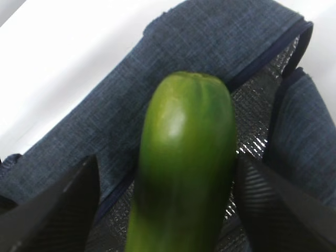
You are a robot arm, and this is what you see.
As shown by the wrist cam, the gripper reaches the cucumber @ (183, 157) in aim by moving up.
